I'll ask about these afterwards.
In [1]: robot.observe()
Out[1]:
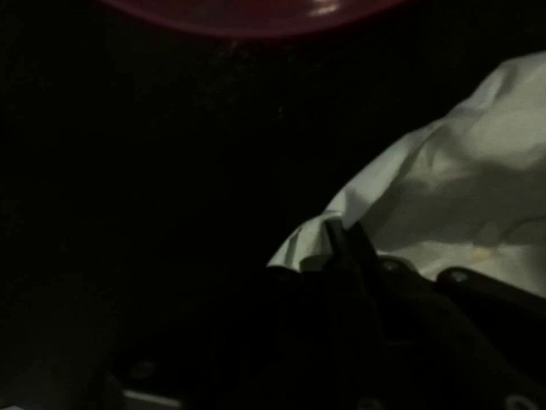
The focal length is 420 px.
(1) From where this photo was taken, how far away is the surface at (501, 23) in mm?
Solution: 132
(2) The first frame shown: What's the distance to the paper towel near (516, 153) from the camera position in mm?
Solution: 152
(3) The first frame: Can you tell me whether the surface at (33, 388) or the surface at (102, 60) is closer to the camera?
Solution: surface at (102, 60)
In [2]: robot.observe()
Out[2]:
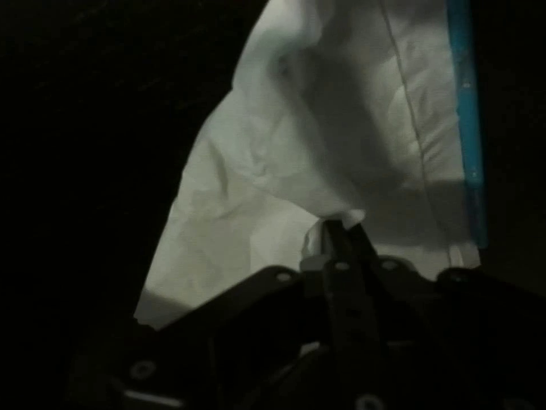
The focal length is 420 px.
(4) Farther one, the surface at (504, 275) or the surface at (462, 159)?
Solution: surface at (504, 275)
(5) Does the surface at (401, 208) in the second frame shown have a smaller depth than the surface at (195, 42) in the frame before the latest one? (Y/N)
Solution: N
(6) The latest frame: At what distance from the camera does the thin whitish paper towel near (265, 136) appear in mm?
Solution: 160
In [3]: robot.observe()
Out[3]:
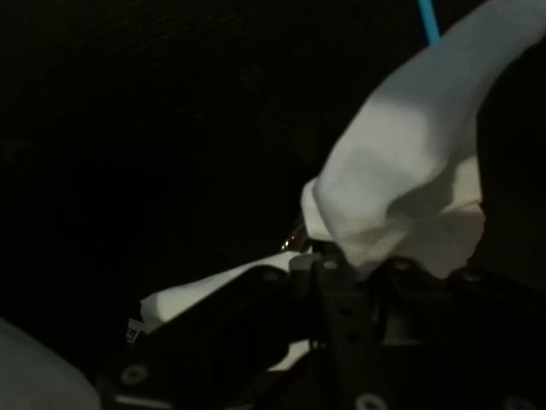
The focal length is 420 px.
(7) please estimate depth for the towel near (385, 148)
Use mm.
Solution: 139
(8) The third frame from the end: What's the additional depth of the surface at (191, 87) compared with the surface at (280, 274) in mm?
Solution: 35
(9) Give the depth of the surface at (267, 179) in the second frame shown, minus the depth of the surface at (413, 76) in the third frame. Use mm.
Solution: 39
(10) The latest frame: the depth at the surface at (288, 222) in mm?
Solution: 370
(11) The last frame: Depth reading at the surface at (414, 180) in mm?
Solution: 140
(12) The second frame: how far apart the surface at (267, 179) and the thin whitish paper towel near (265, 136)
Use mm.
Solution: 20
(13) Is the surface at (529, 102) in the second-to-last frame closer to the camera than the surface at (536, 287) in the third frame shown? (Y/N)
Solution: Y
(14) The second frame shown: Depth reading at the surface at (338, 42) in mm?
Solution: 146
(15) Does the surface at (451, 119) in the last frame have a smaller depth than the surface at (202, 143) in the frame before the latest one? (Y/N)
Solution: Y
